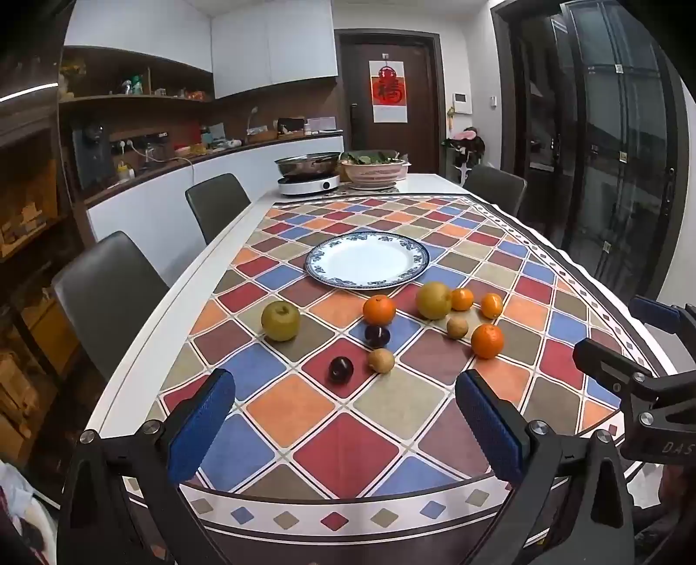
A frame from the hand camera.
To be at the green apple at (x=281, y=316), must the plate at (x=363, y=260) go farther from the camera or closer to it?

closer

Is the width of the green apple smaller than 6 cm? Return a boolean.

true

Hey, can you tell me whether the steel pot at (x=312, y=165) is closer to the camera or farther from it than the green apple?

farther

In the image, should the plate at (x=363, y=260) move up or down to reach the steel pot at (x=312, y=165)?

up

